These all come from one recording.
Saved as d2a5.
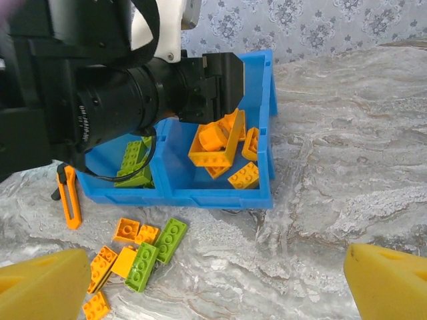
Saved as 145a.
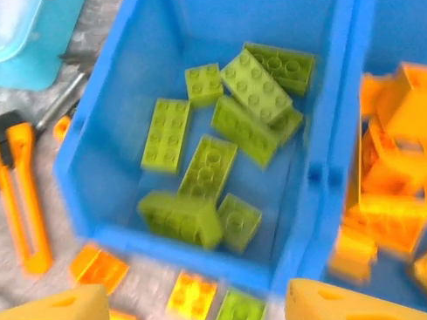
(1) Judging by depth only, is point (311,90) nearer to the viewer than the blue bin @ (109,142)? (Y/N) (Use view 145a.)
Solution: N
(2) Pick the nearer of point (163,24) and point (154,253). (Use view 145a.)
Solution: point (154,253)
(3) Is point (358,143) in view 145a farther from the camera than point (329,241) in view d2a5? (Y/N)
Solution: N
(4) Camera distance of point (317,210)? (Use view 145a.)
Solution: roughly 17.7 centimetres
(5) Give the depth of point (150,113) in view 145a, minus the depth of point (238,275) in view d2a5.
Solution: -5.2 centimetres
